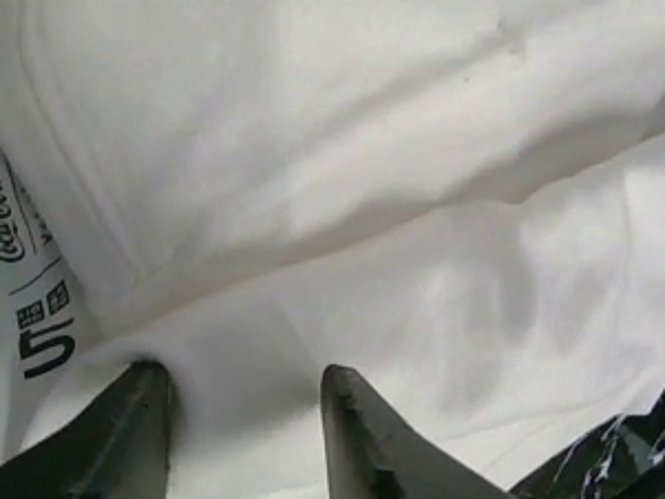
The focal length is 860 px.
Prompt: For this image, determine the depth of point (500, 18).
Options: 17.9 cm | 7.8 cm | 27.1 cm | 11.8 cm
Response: 17.9 cm

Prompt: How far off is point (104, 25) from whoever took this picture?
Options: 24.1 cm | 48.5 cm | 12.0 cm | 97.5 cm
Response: 12.0 cm

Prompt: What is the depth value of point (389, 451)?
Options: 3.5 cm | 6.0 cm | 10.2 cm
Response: 10.2 cm

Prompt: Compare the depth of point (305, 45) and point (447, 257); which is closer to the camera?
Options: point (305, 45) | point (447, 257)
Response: point (305, 45)

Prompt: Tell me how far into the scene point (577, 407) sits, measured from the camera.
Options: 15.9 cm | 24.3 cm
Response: 24.3 cm

